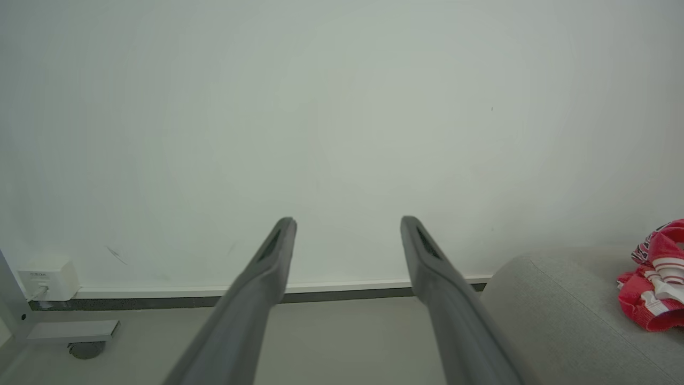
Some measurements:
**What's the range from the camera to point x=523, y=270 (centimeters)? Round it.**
The depth is 55 cm.

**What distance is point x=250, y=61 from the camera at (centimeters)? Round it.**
Somewhere near 49 cm.

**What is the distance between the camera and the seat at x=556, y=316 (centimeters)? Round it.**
That's 46 cm.

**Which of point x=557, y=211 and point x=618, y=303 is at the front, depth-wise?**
Point x=618, y=303 is in front.

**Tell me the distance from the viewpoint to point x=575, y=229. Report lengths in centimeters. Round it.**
89 cm.

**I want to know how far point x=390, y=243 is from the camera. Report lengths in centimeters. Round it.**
The depth is 76 cm.

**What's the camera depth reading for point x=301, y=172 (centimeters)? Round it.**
Point x=301, y=172 sits about 61 cm away.

